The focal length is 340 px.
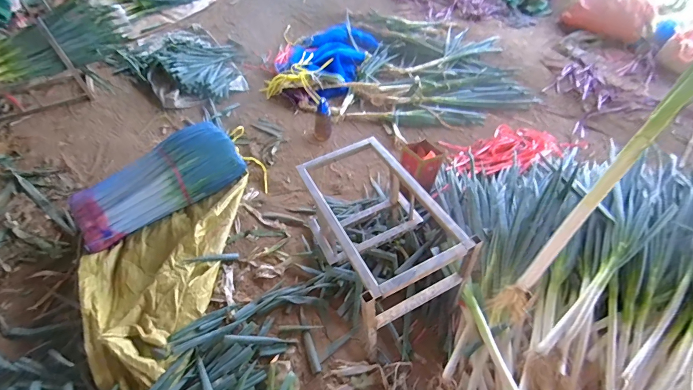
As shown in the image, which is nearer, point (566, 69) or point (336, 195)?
point (336, 195)

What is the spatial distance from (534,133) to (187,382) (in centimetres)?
197.8

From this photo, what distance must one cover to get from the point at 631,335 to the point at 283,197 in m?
1.34

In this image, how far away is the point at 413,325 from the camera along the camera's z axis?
1197mm

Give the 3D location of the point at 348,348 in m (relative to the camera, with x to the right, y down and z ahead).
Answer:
(0.005, 0.535, 1.184)

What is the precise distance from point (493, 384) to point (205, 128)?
1.40 meters

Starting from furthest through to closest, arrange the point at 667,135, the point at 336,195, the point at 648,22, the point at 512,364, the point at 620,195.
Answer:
1. the point at 648,22
2. the point at 667,135
3. the point at 336,195
4. the point at 620,195
5. the point at 512,364

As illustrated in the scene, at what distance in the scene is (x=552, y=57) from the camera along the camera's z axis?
2147 mm

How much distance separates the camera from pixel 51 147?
5.734ft

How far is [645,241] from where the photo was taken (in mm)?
1081

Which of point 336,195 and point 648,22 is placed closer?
point 336,195

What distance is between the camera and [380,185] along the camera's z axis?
1645 millimetres

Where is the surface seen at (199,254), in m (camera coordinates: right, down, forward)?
(-0.585, 0.235, 1.355)

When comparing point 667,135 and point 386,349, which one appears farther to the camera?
point 667,135

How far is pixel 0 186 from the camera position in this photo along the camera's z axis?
157.2 centimetres

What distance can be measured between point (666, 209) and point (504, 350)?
726mm

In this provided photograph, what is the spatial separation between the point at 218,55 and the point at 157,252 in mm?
1529

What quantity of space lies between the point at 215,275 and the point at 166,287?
0.572ft

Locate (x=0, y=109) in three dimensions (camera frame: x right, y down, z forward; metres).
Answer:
(-1.935, -0.478, 1.898)

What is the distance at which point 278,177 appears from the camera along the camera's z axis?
1.70 metres

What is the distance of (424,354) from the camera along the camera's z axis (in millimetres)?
1156

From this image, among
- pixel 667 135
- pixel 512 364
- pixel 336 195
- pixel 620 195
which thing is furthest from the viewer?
pixel 667 135

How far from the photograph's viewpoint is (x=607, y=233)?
1.11 meters
